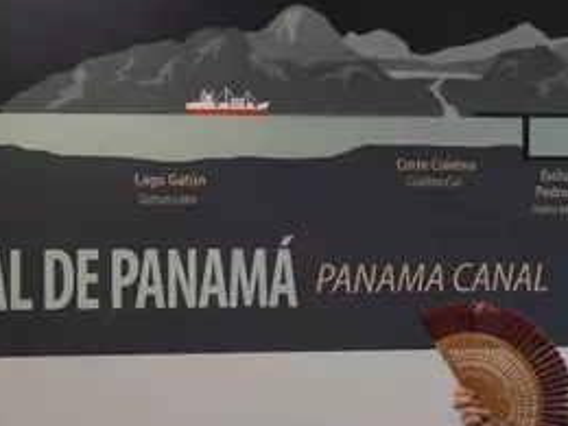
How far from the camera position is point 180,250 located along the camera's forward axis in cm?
299

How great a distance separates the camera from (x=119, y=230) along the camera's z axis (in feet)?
9.67

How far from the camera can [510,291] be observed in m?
3.22

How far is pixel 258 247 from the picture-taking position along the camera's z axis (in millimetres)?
3038

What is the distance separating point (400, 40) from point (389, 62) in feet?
0.19

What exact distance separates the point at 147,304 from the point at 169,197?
0.84 ft

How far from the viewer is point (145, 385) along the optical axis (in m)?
2.95

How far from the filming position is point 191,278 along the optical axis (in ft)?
9.82

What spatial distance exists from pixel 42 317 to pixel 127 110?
0.52 meters

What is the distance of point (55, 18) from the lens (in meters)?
2.90

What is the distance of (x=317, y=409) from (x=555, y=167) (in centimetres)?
86

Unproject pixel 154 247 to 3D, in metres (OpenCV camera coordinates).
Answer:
(-0.31, 0.08, 2.97)

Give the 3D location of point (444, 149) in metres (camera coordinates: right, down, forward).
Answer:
(0.39, -0.15, 3.17)

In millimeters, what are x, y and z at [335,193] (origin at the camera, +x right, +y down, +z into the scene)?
(123, -47, 3099)

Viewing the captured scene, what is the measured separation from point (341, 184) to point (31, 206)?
2.47 ft

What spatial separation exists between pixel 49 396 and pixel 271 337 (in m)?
0.55

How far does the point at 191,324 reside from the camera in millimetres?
2987

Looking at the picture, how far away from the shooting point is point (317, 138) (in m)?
3.08
